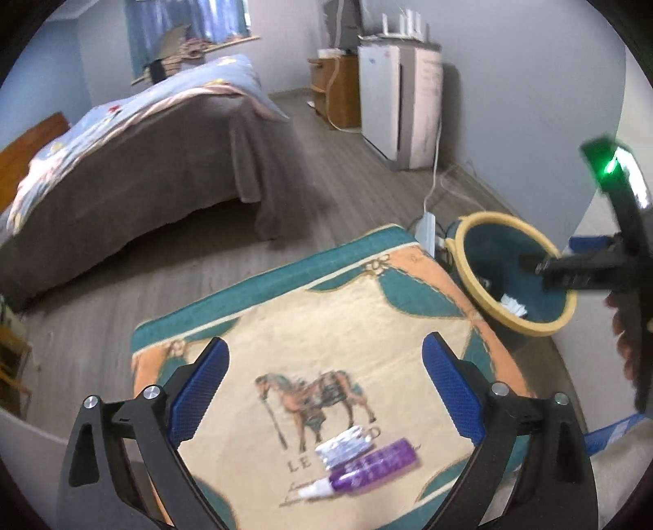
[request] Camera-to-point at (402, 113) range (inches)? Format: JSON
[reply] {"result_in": 32.5}
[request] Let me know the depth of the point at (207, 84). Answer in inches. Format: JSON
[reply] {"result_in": 19.4}
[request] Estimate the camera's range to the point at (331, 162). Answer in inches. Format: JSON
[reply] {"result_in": 44.0}
